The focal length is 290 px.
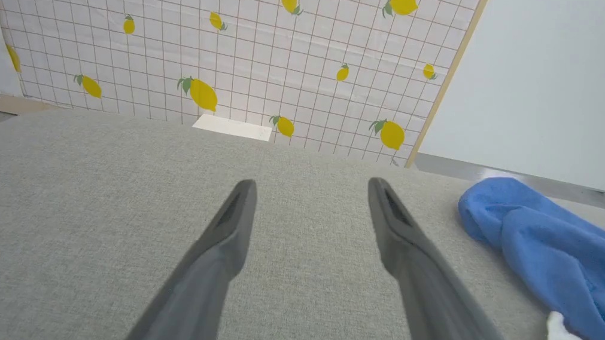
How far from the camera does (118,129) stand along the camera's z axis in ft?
1.161

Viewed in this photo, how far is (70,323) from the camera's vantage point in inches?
6.38

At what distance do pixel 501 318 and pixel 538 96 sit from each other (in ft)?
3.729

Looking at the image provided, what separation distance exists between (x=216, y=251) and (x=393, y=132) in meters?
0.907

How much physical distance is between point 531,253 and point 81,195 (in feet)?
1.327

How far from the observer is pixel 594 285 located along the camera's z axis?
254mm

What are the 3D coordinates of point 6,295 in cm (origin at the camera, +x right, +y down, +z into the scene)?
(-18.0, 7.7, 16.7)

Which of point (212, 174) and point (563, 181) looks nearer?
point (212, 174)

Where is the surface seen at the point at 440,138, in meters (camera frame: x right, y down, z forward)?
(0.538, -0.125, 1.136)

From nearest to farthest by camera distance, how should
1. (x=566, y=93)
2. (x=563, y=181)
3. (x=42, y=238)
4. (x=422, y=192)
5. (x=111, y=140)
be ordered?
1. (x=42, y=238)
2. (x=111, y=140)
3. (x=422, y=192)
4. (x=566, y=93)
5. (x=563, y=181)

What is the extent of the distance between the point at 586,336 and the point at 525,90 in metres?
1.075

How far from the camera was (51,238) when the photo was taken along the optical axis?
20.4 centimetres

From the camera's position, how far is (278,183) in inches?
12.33

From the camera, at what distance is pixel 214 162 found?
0.325m

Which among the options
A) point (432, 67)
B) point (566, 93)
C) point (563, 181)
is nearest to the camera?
point (432, 67)

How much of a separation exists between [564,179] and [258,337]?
1.559 metres

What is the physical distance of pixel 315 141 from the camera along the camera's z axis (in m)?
0.948

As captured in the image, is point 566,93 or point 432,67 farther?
point 566,93

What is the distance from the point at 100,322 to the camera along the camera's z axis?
16.6 cm

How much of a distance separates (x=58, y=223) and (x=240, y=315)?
159mm

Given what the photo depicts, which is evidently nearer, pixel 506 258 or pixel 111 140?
pixel 506 258

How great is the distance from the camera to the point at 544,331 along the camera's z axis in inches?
8.70

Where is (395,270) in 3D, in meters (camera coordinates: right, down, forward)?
(0.026, 0.028, 0.083)
